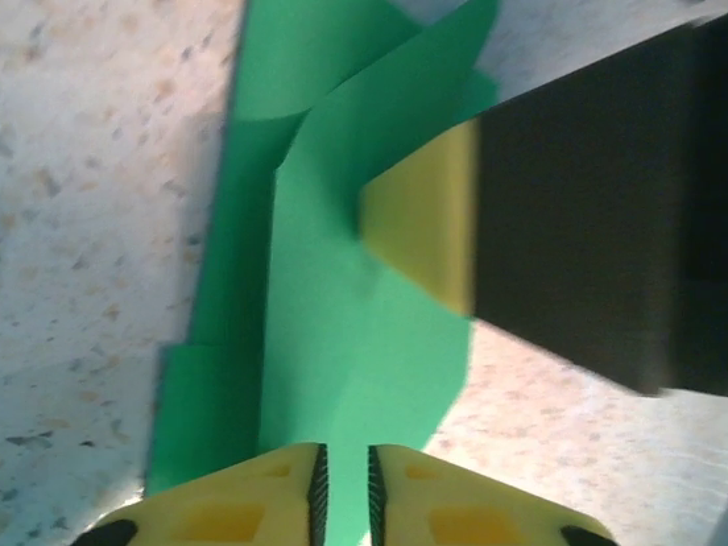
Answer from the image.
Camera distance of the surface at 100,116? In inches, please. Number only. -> 4
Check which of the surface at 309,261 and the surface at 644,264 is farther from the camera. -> surface at 309,261
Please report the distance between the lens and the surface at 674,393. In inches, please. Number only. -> 12
